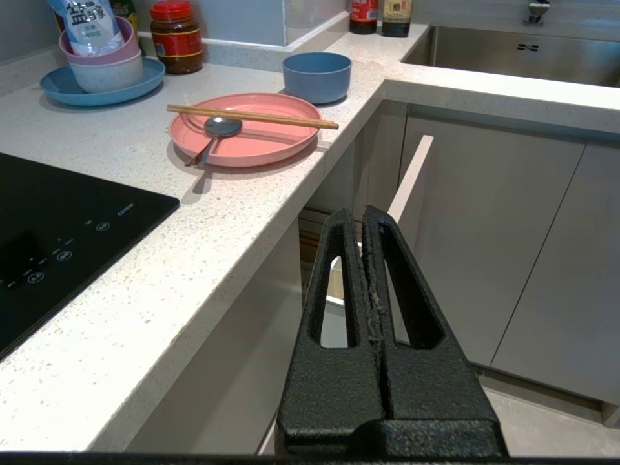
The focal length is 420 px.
<question>Given the spot at (552, 382) and the spot at (173, 186), return the one closer to the camera.</question>
<answer>The spot at (173, 186).</answer>
<question>How far from the camera would you say the spot at (436, 246) is?</question>
<answer>95.9cm.</answer>
<question>camera distance: the spot at (520, 216) less than the spot at (591, 83)? Yes or no?</question>
<answer>Yes.</answer>
<question>The spot at (572, 361) is less than 50cm from camera, true? Yes or no?</question>
<answer>No.</answer>
<question>If you measured straight from the spot at (520, 216) to the spot at (436, 246) with a ruler, what would you get?</question>
<answer>19.3cm.</answer>
